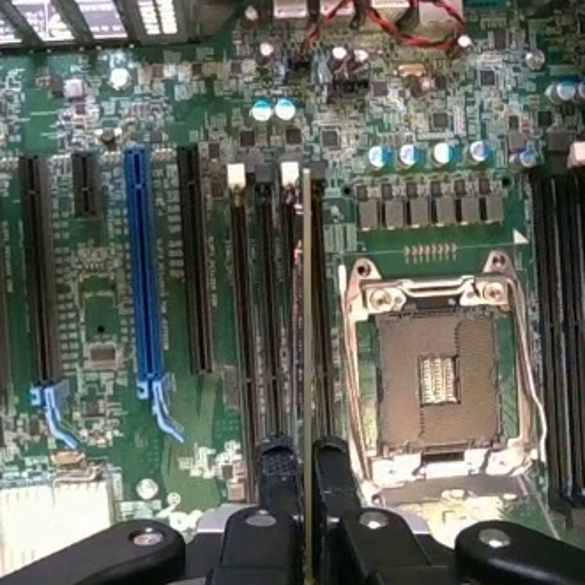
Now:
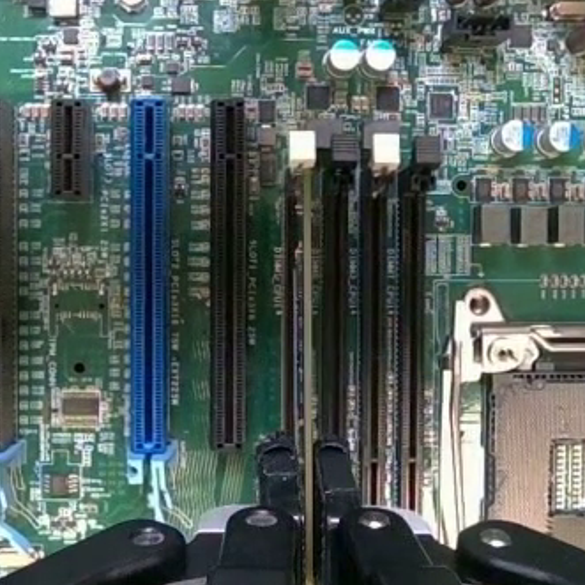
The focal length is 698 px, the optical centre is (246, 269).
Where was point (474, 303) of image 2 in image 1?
[361, 268]
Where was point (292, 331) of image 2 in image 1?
[241, 295]
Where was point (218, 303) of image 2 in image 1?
[190, 279]
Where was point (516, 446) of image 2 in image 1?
[395, 361]
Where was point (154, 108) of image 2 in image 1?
[139, 154]
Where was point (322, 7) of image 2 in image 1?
[246, 79]
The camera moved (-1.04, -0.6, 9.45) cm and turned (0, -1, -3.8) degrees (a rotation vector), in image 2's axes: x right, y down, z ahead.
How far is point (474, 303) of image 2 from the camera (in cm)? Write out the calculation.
Match in image 1: (361, 268)
Lens distortion: small
Corrected for the turn = (361, 268) rotated by (0, 1, 3.8) degrees = (373, 276)
Parallax in x = 373 - 474 = -101 px
Pixels from centre = 373 - 246 = 127 px
Depth = (focal length · move right - pixels from centre · move ahead) / parallax = (698 · (-1.04) - 127 · 9.45) / (-101) = (-725.92 - 1200.15) / (-101) = -1926.07 / (-101) = 19.1 cm
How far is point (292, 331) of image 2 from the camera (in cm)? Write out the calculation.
Match in image 1: (241, 295)
Lens distortion: small
Corrected for the turn = (241, 295) rotated by (0, 1, 3.8) degrees = (251, 295)
Parallax in x = 251 - 292 = -41 px
Pixels from centre = 251 - 246 = 5 px
Depth = (focal length · move right - pixels from centre · move ahead) / parallax = (698 · (-1.04) - 5 · 9.45) / (-41) = (-725.92 - 47.25) / (-41) = -773.17 / (-41) = 18.9 cm
